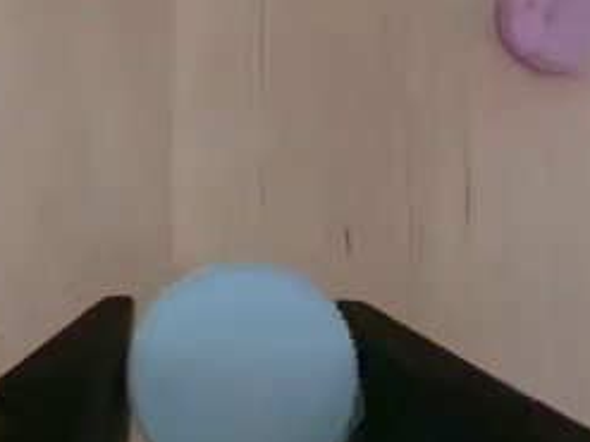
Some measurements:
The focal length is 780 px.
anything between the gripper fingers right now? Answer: Yes, a round, pale blue-white object with a ridged edge, possibly a cap seen from above.
depth from camera for the spot at (x=440, y=10)
Give it in millimeters. Reply in plain English. Answer: Seen from the camera, the spot at (x=440, y=10) lies at a depth of 161 mm.
Which is more close to camera, the spot at (x=536, y=70) or the spot at pixel (x=242, y=383)? Reply in plain English. Answer: For the spot at (x=536, y=70) versus the spot at pixel (x=242, y=383), closer to the camera is the spot at pixel (x=242, y=383).
What is the distance between the camera and the spot at (x=466, y=278)? Give it in millimeters. Reply in plain English. Answer: The spot at (x=466, y=278) is at a depth of 154 mm.
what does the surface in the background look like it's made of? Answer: light-coloured wood
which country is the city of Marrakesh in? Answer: Morocco
Where along the depth axis is the spot at (x=459, y=261), counting from the camera? Give it in millimeters. Reply in plain English. Answer: From the lens, the spot at (x=459, y=261) is about 155 mm away.
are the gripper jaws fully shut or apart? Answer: apart, not fully shut
